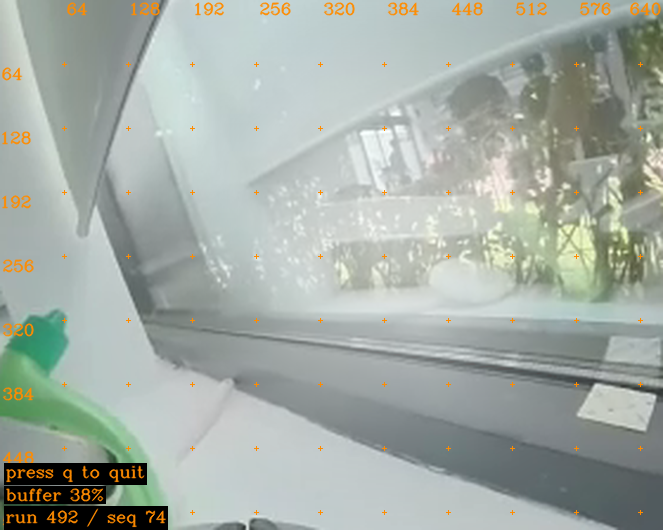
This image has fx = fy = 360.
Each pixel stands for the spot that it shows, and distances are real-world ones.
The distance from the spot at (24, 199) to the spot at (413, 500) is 73.6 centimetres.
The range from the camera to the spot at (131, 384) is 60.2 centimetres.
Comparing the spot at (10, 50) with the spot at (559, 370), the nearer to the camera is the spot at (559, 370).
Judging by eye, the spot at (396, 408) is 26.9 centimetres from the camera.
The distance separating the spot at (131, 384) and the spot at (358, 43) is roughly 71.5 centimetres.
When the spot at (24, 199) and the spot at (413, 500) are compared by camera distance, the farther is the spot at (24, 199).
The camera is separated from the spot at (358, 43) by 50.8 centimetres.
